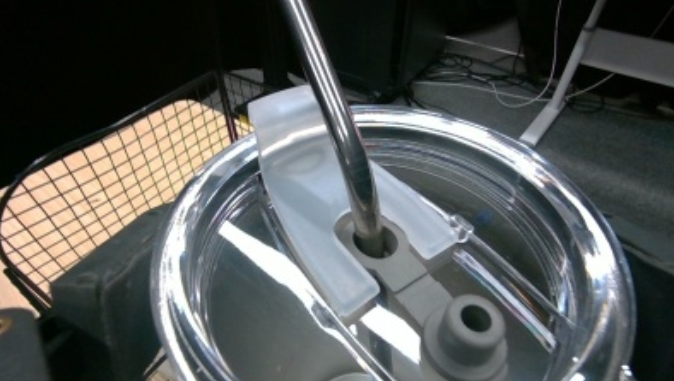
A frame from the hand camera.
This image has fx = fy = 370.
Looking through the camera, pixel (579, 156) is about 153 centimeters away.
From the camera's viewpoint, the farther of pixel (505, 36) and pixel (587, 58) is pixel (505, 36).
Looking at pixel (146, 58) and pixel (522, 81), the camera sits closer to pixel (146, 58).
